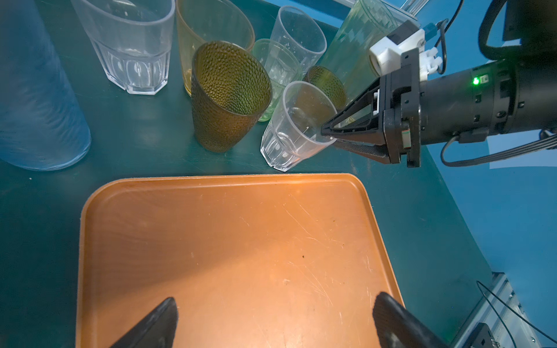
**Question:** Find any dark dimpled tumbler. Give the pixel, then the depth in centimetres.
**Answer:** (229, 96), 24.0 cm

